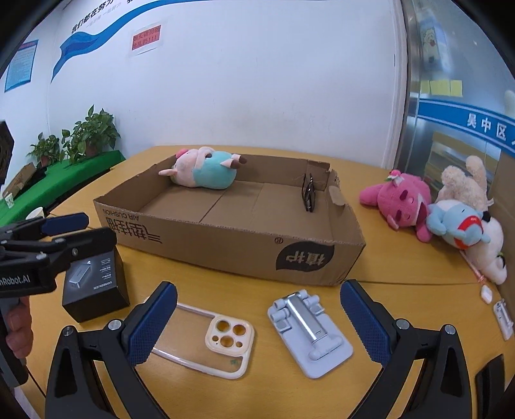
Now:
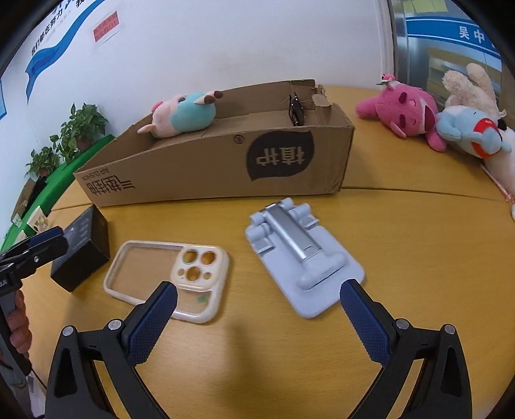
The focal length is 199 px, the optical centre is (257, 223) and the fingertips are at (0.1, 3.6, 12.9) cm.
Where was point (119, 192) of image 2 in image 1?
[142, 240]
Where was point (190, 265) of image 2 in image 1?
[223, 334]
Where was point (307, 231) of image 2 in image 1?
[316, 317]
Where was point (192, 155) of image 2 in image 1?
[232, 240]
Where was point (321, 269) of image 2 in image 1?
[325, 347]
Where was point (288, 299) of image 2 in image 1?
[299, 365]
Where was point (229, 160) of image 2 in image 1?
[263, 252]
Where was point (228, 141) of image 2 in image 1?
[268, 239]
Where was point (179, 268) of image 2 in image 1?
[213, 335]
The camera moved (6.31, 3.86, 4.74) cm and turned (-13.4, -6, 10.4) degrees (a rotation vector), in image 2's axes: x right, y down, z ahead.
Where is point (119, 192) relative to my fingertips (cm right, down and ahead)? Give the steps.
Match in image 1: (142, 240)
Lens distortion: too large to triangulate
Estimated depth ≈ 25.5 cm
Right of the camera ≈ -21.9 cm
Down from the camera ≈ -4.9 cm
Offset = (right, down, depth) − fingertips = (-21.9, -4.9, 25.5) − (0.1, 3.6, 12.9) = (-22.0, -8.5, 12.6) cm
Between the fingers? no
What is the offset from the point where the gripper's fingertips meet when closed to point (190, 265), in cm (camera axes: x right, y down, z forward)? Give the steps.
Match in image 1: (223, 334)
Lens distortion: noticeable, but triangulation still works here
With the camera's turn undone = (223, 334) rotated by (13.4, 6, -10.4) degrees = (261, 281)
Shift in x = 261 − 190 = 71 px
Pixels from centre = 261 − 257 = 4 px
Depth = (focal length × move right − pixels from centre × move ahead) ÷ shift = (199 × 6.31 − 4 × 4.74) ÷ 71 = (1255.69 − 18.96) ÷ 71 = 1236.73 ÷ 71 = 17.4 cm
Right of the camera ≈ -6.3 cm
Down from the camera ≈ 3.9 cm
Offset = (right, down, depth) − fingertips = (-6.3, 3.9, 17.4) − (0.1, 3.6, 12.9) = (-6.4, 0.3, 4.5) cm
Between the fingers? no
